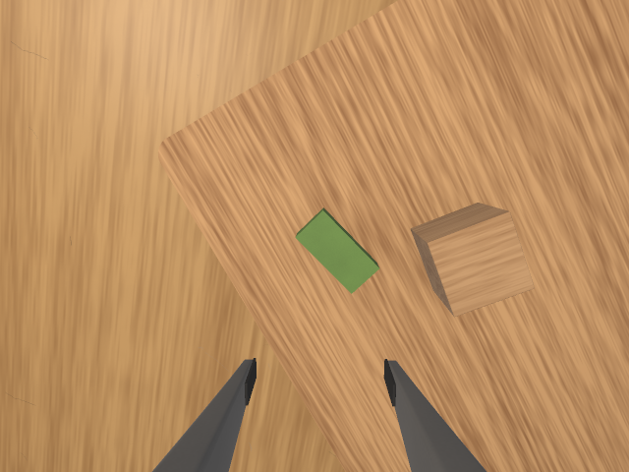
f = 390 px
Who's farther from the camera here, the block @ (337, 251) or the cube @ (473, 258)?
block

Estimate the camera's range to point (127, 449). I need it in centimeters. Leave out the unit.
36.3

What's the distance to point (507, 336) from the camera position? I need it in centimeters. Leave out the unit.
32.5

